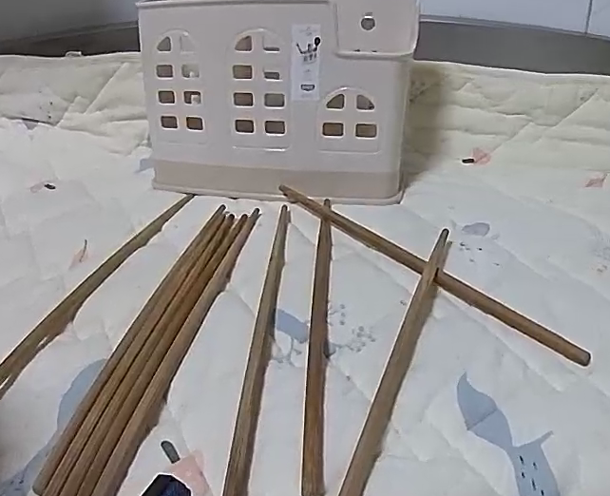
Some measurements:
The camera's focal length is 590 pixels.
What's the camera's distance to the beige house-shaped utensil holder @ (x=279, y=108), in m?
0.387 meters
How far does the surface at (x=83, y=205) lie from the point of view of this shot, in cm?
43.9 centimeters
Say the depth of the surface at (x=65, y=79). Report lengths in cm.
50.2 centimeters
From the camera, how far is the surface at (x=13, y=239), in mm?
402 millimeters
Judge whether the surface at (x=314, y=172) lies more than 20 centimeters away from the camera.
yes
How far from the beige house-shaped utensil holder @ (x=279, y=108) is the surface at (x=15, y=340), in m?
0.221 meters
